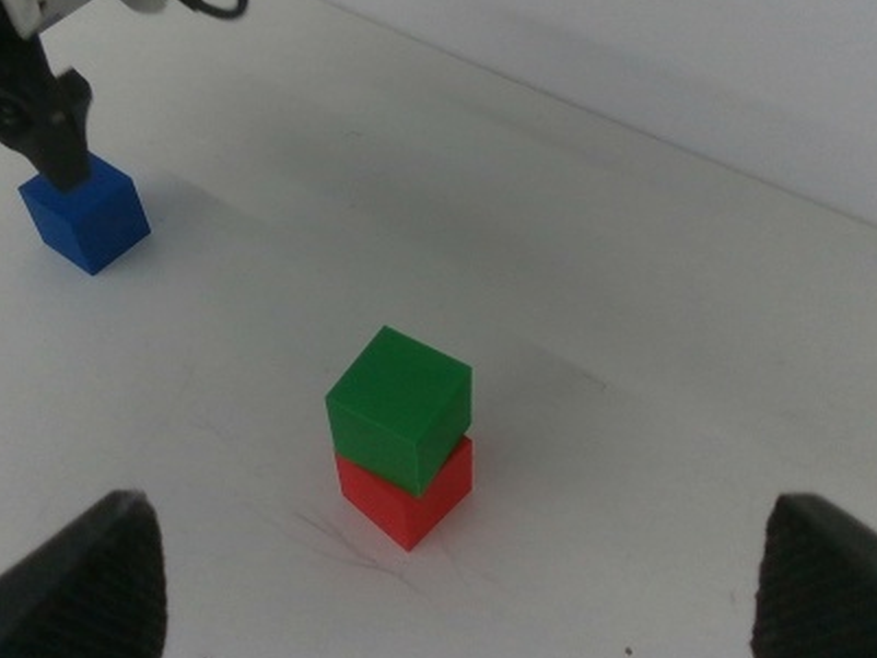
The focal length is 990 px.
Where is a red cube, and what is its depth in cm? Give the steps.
Pixel: (399, 512)
Edge pixels: (354, 503), (469, 490)
Apparent span = √((469 - 354)² + (503 - 490)²) = 116 px
Actual span ≈ 6.1 cm
Depth = focal length × actual span / apparent span = 990 × 6.1 / 116 = 52.1 cm
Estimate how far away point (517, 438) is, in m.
0.553
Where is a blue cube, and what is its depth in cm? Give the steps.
Pixel: (88, 219)
Edge pixels: (42, 235), (134, 193)
Apparent span = √((134 - 42)² + (235 - 193)²) = 101 px
Actual span ≈ 6.5 cm
Depth = focal length × actual span / apparent span = 990 × 6.5 / 101 = 63.7 cm
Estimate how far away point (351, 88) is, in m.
0.758
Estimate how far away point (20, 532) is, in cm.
52.4
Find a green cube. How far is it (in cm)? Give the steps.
Pixel: (399, 396)
Edge pixels: (366, 469), (431, 348)
Apparent span = √((431 - 366)² + (469 - 348)²) = 137 px
Actual span ≈ 6.9 cm
Depth = focal length × actual span / apparent span = 990 × 6.9 / 137 = 49.9 cm
